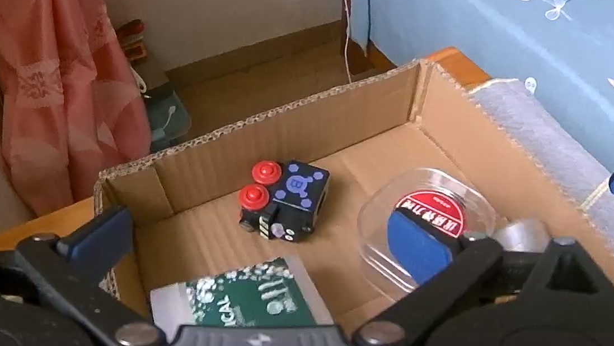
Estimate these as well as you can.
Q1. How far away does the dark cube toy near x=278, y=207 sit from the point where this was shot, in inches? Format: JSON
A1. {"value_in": 10.1}

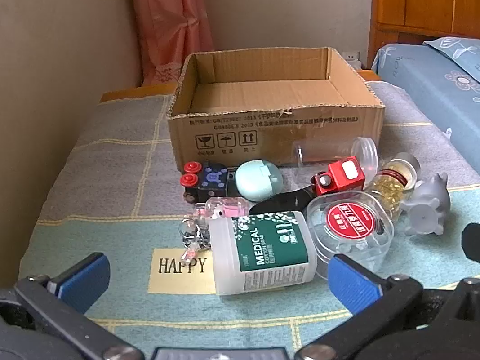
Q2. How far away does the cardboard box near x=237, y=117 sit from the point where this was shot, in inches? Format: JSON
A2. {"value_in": 14.0}

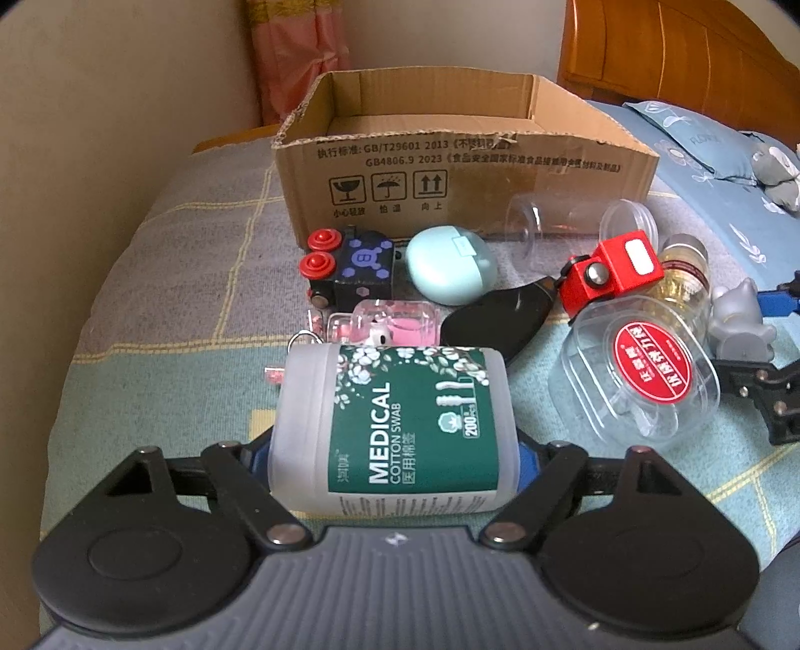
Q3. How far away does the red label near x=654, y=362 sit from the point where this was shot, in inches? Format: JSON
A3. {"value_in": 5.2}

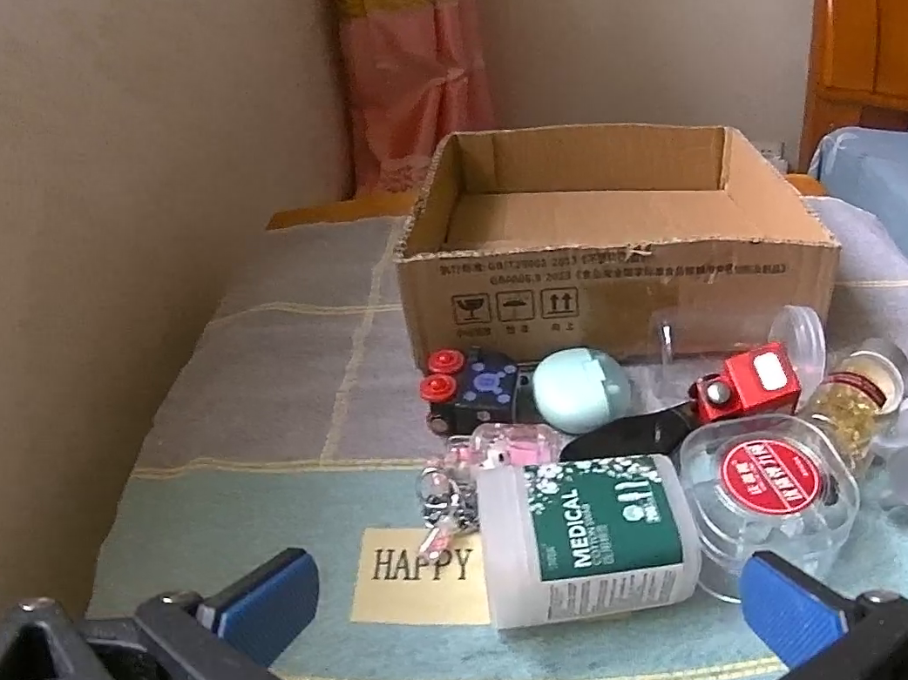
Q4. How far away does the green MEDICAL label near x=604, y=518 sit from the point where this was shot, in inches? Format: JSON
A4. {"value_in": 9.6}

